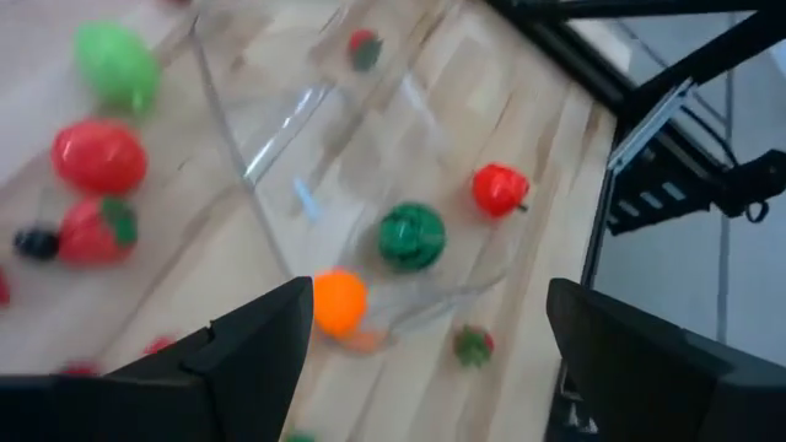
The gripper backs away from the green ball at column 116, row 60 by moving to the right.
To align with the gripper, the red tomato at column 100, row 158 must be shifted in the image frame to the right.
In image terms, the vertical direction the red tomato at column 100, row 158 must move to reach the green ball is up.
